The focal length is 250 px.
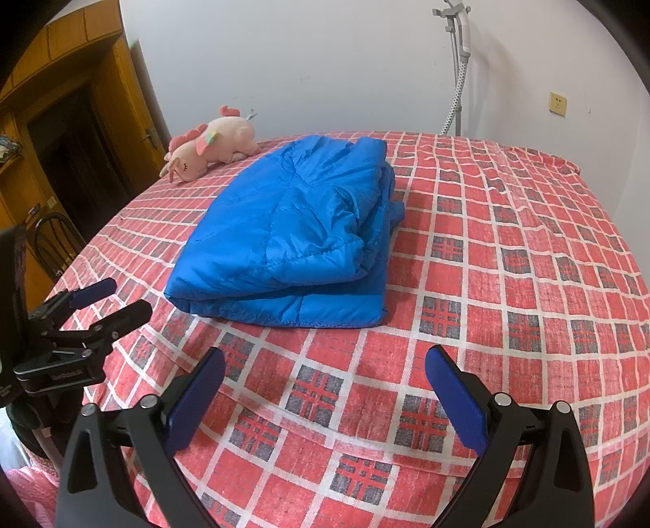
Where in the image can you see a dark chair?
[53, 240]

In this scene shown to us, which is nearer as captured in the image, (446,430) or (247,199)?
(446,430)

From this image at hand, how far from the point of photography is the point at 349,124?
993 millimetres

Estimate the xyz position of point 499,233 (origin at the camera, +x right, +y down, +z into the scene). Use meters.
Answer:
(0.244, -0.062, 0.282)

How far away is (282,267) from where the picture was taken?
181 millimetres

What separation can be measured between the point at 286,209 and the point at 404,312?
0.15 m

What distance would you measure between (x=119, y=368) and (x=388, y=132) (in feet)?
2.71

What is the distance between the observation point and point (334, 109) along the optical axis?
37.70 inches

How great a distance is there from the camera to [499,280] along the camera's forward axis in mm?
234

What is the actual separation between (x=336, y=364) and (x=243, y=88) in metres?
1.41

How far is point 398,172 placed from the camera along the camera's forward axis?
429mm

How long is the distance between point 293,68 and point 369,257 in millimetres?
1168

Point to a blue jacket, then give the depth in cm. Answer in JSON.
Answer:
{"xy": [293, 240], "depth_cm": 18.5}

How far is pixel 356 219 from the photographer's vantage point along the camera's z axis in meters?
0.20

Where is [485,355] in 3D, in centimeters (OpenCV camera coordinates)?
(14.7, 7.1, 18.6)

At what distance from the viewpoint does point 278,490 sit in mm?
141

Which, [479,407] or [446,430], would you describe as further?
[446,430]

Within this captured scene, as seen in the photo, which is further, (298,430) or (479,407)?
(298,430)

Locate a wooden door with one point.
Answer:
[125,115]

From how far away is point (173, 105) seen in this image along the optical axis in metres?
1.19
